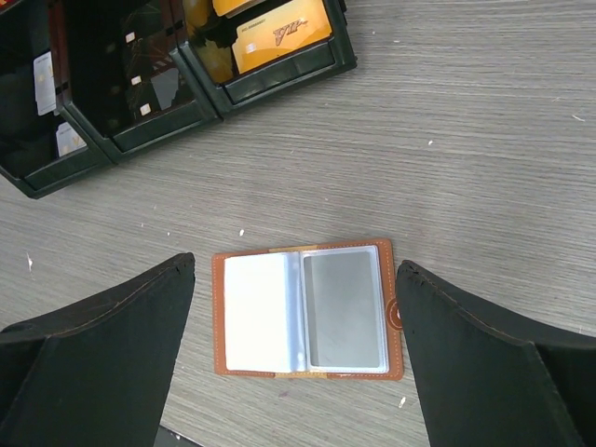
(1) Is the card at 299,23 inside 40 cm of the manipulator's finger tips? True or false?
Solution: True
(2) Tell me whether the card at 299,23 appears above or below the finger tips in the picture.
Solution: Above
